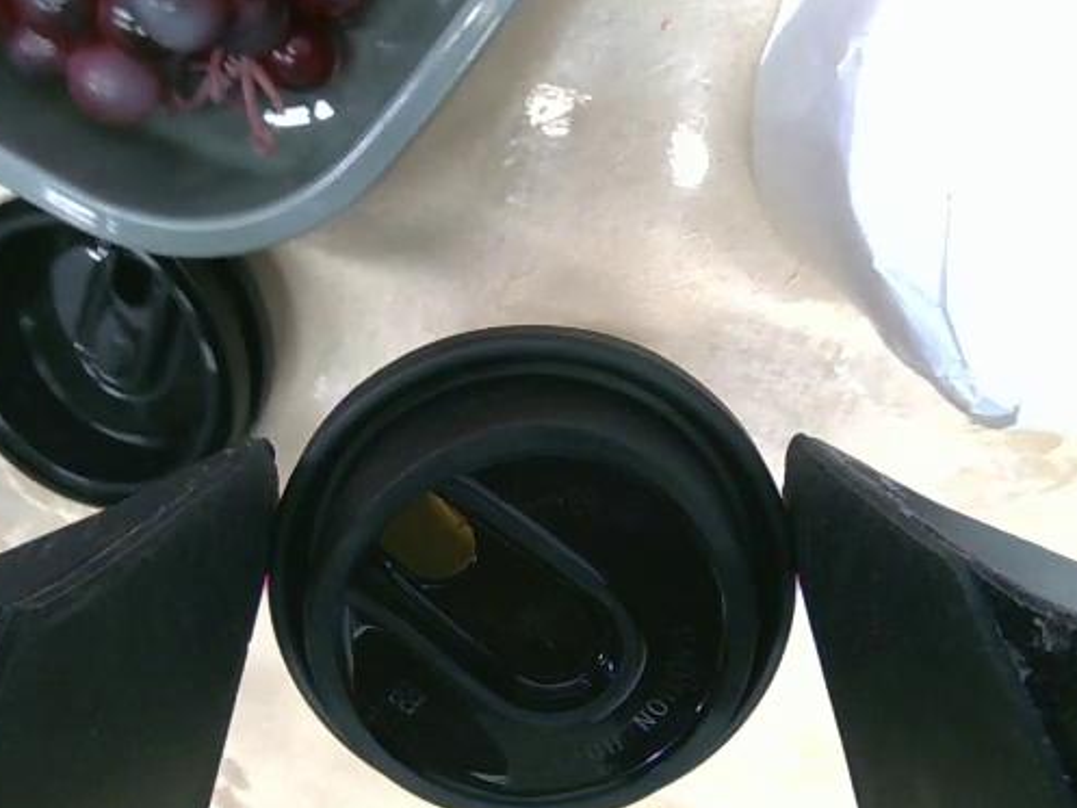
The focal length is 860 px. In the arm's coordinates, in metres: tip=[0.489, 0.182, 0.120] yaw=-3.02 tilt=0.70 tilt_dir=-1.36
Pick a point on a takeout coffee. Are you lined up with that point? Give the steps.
Takeout coffee: pixel (534, 603)
Going straight down, the gripper lands at: (531, 457)
Gap right in the image ≈ 0.002 m
Gap up in the image ≈ -0.019 m
Image right, in the arm's axes = (cos(yaw), sin(yaw)) = (cos(-3.02), sin(-3.02)) = (-0.993, -0.121)
Image up, in the arm's axes = (-sin(yaw), cos(yaw)) = (0.121, -0.993)
Move = gap right * image right + gap up * image up = 0.002 * (-0.993, -0.121) + (-0.019) * (0.121, -0.993) = (-0.004, 0.019) m
Target = tip + move = (0.489, 0.182) + (-0.004, 0.019) = (0.485, 0.201) m
Distance to move = sqrt((-0.004)^2 + 0.019^2) = 0.019 m
Lined up (within 0.02 m)? 0.019 < 0.02, so yes
